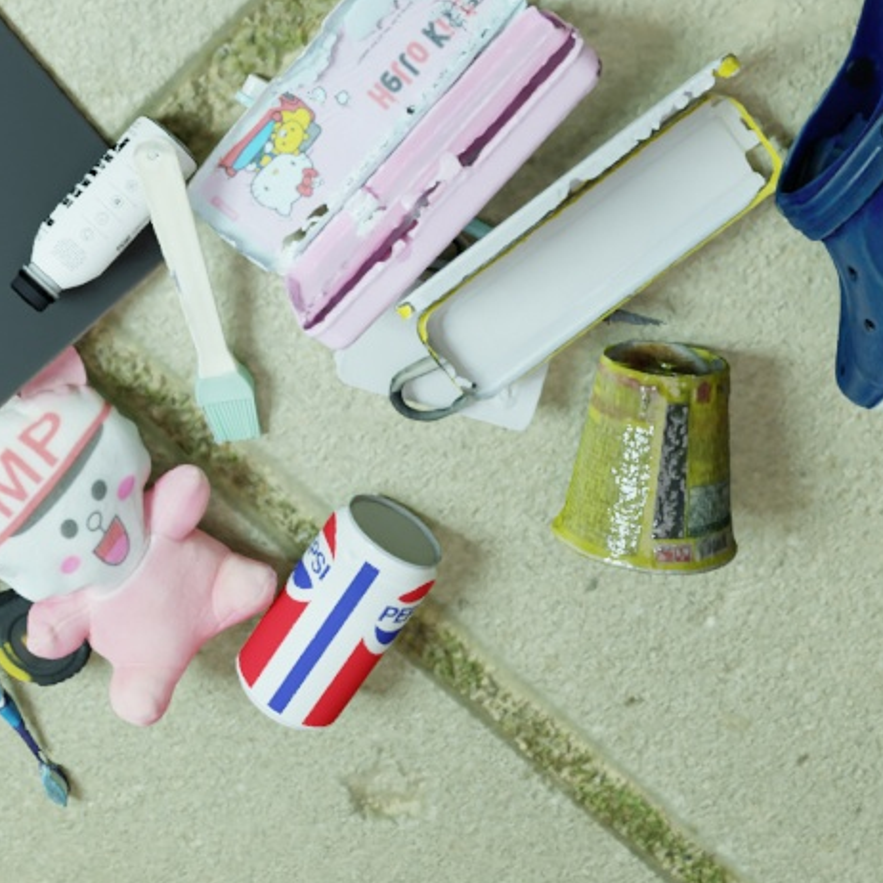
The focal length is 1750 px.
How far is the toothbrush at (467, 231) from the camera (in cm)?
93.8
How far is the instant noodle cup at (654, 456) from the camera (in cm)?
95.9
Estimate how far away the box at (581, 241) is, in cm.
89.0
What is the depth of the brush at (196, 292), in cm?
94.7
